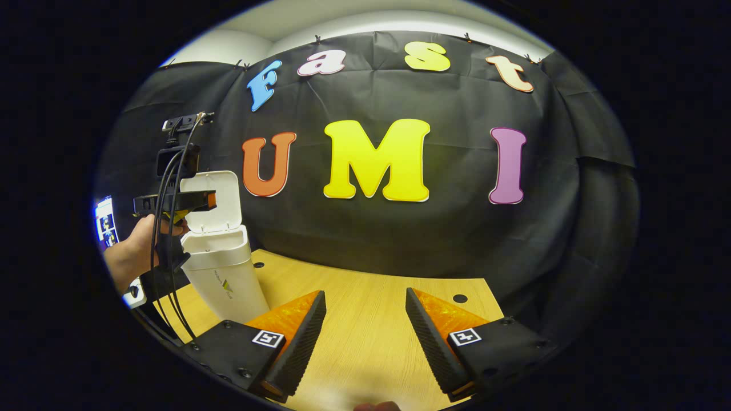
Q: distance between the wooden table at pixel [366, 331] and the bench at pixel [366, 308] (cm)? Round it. 11 cm
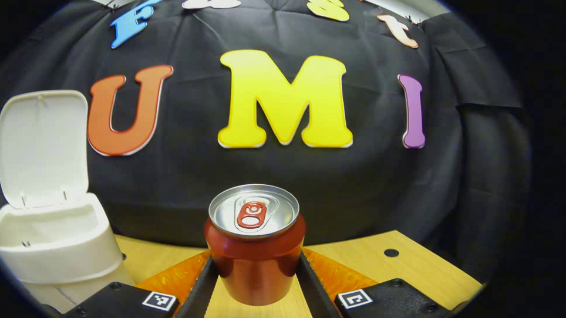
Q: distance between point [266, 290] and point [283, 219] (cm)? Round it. 7 cm
